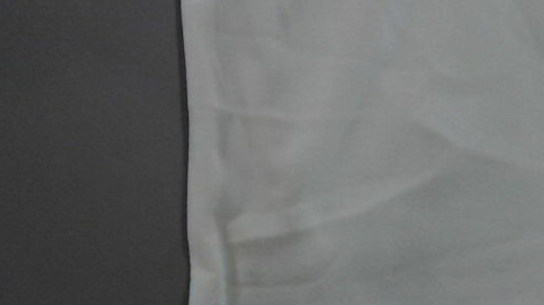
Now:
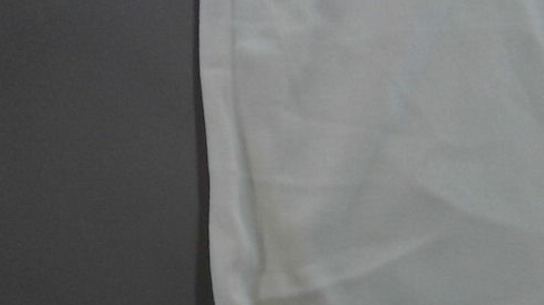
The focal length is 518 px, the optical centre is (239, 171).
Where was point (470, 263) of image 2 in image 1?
[469, 202]
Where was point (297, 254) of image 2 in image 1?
[286, 192]
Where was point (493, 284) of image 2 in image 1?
[493, 224]
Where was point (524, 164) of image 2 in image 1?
[525, 98]
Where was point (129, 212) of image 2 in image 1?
[109, 148]
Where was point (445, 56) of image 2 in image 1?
out of view
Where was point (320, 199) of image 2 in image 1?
[310, 135]
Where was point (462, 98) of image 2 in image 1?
[459, 29]
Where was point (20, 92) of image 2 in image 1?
out of view
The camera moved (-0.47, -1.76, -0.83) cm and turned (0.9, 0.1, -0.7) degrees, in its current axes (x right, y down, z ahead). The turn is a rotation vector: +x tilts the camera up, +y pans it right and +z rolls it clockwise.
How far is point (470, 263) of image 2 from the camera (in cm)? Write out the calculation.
Match in image 1: (469, 202)
Lens distortion: small
Without the rotation = (469, 202) rotated by (-0.9, -0.1, 0.7) degrees = (468, 213)
Shift in y = 213 - 263 = -50 px
Pixels from centre = 213 - 171 = 42 px
Depth = (focal length * move down - pixels from centre * move ahead) / shift = (518 * (-1.76) - 42 * (-0.83)) / (-50) = (-911.68 - (-34.86)) / (-50) = -876.82 / (-50) = 17.5 cm
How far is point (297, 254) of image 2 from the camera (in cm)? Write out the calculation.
Match in image 1: (286, 192)
Lens distortion: small
Without the rotation = (286, 192) rotated by (-0.9, -0.1, 0.7) degrees = (285, 201)
Shift in y = 201 - 254 = -53 px
Pixels from centre = 201 - 171 = 30 px
Depth = (focal length * move down - pixels from centre * move ahead) / shift = (518 * (-1.76) - 30 * (-0.83)) / (-53) = (-911.68 - (-24.9)) / (-53) = -886.78 / (-53) = 16.7 cm
